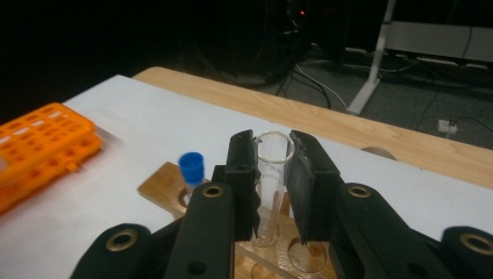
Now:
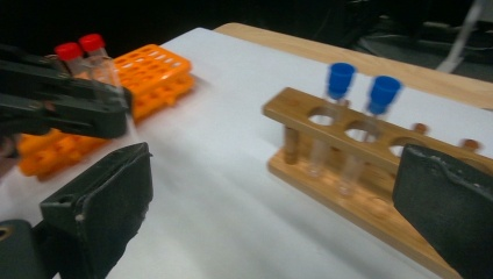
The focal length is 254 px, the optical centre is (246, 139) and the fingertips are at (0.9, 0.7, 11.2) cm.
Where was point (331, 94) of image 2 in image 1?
[189, 183]
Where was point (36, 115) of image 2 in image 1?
out of view
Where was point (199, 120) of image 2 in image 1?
[101, 186]
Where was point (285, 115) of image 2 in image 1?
[154, 199]
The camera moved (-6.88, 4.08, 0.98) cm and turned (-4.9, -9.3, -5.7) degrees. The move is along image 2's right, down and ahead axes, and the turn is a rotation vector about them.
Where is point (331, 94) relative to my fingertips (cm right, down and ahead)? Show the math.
In image 1: (189, 183)
Lens distortion: small
Without the rotation = (189, 183) rotated by (4.9, 9.3, 5.7) degrees = (229, 156)
Shift in x = 229 - 331 = -102 px
Pixels from centre = 229 - 246 = -17 px
Depth = (focal length * move right - pixels from centre * move ahead) / shift = (254 * (-6.88) - (-17) * 0.98) / (-102) = (-1747.52 - (-16.66)) / (-102) = -1730.86 / (-102) = 17.0 cm
Right of the camera = (x - centre x) * depth / focal length = (331 - 246) * 17.0 / 254 = 5.7 cm
Down from the camera = (y - centre y) * depth / focal length = (94 - 139) * 17.0 / 254 = -3.0 cm
Offset = (right, down, depth) - fingertips = (5.7, -3.0, 17.0) - (0.9, 0.7, 11.2) = (4.8, -3.7, 5.8) cm
Between the fingers? no
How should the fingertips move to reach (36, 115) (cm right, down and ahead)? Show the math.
In image 1: out of view, so can't triangulate
Depth by eye ≈ 14.1 cm
Right of the camera = (x - centre x) * depth / focal length = (36 - 246) * 14.1 / 254 = -11.7 cm
Down from the camera = (y - centre y) * depth / focal length = (115 - 139) * 14.1 / 254 = -1.3 cm
Offset = (right, down, depth) - fingertips = (-11.7, -1.3, 14.1) - (0.9, 0.7, 11.2) = (-12.6, -2.0, 2.9) cm
Between the fingers? no
